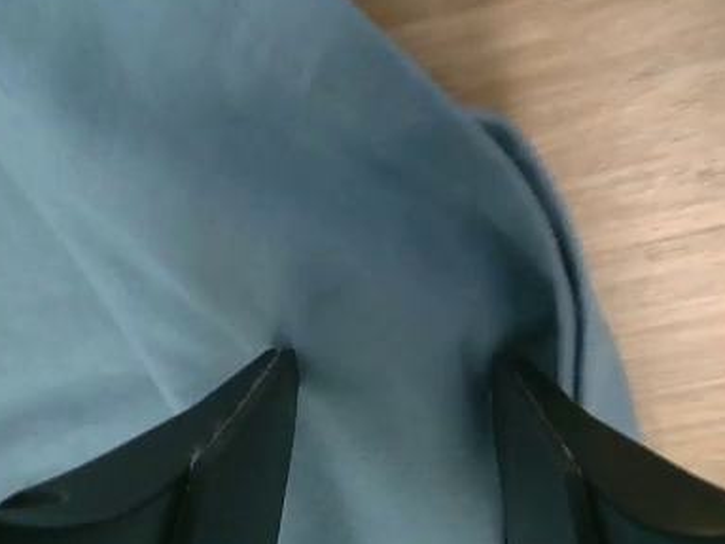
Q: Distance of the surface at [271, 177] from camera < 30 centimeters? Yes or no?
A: Yes
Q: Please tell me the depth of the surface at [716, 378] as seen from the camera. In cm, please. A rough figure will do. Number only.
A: 15
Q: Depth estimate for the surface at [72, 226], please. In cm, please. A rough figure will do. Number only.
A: 15
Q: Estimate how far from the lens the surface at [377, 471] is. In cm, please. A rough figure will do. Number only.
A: 16
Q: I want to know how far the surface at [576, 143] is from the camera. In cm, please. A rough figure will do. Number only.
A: 14
